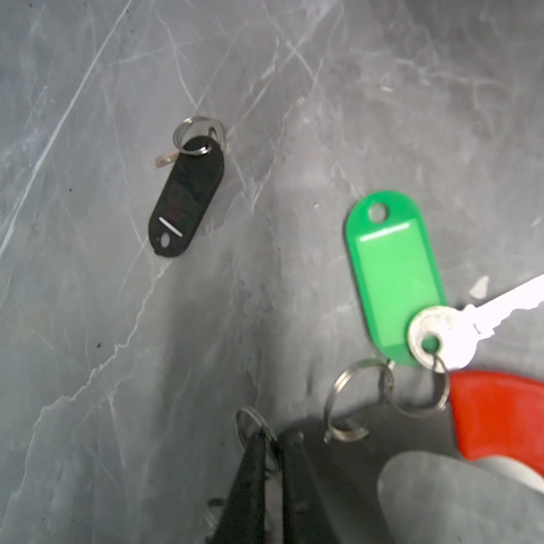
How far does the black oval fob extend at its longest? No need to be exact. Judging from the image, the black oval fob is about 0.05m long.
Quick one: depth of the black oval fob? No need to be exact. In this image, the depth of the black oval fob is roughly 0.12m.
Report the depth value at the green tag. No need to be exact. The camera is separated from the green tag by 0.09m.
